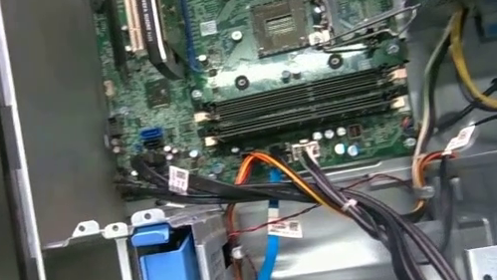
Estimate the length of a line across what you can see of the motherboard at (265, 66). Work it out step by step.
True size: about 24.9 cm
Edge pixels: (102, 66), (403, 66)
Apparent size = 403 - 102 = 301 px
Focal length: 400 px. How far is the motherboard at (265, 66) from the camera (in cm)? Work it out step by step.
Distance = focal length * true size / apparent size = 400 * 24.9 / 301 = 33.1 cm
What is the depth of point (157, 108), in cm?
34.1
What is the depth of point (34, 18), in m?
0.24
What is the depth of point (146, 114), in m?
0.34
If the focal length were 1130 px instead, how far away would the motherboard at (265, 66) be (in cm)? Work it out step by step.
Distance = focal length * true size / apparent size = 1130 * 24.9 / 301 = 93.5 cm
